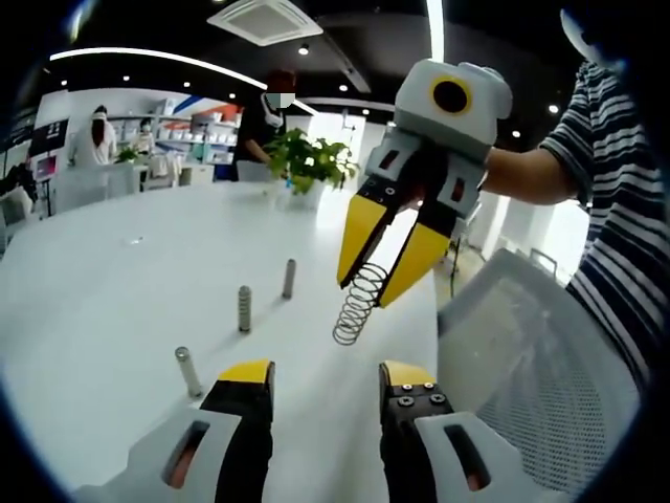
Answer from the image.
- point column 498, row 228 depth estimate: 371.6 cm.
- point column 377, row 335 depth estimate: 27.4 cm.
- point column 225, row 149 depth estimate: 404.2 cm.
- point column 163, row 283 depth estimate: 25.9 cm.
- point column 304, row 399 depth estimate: 17.0 cm.
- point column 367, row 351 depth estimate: 24.5 cm.
